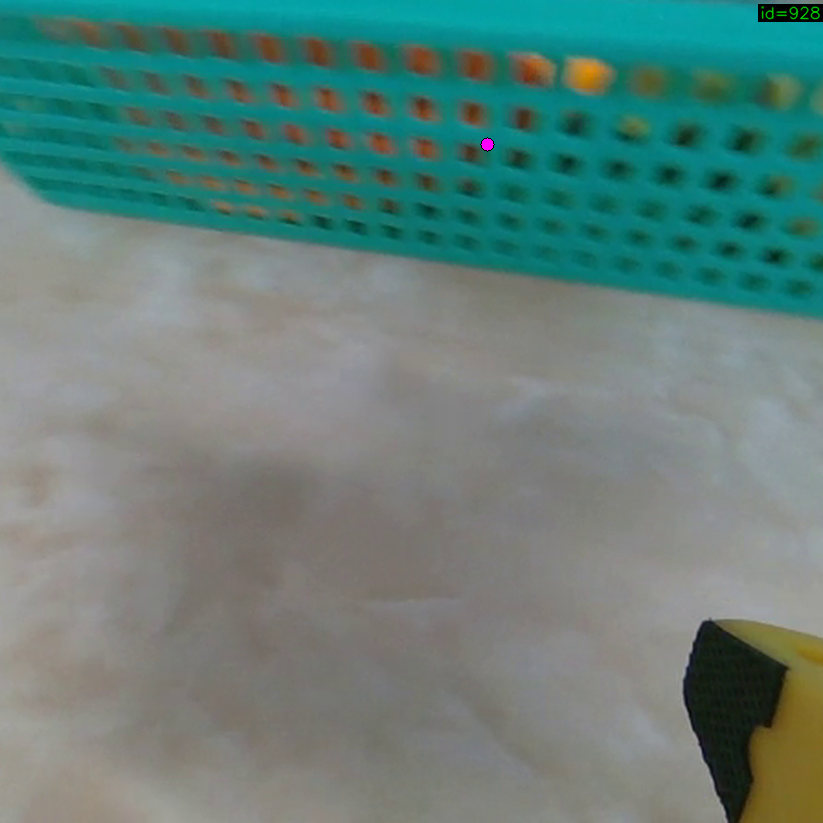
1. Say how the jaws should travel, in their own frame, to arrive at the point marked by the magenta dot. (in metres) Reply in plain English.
0.034 m right, 0.051 m up and 0.097 m forward in the hand's frame.
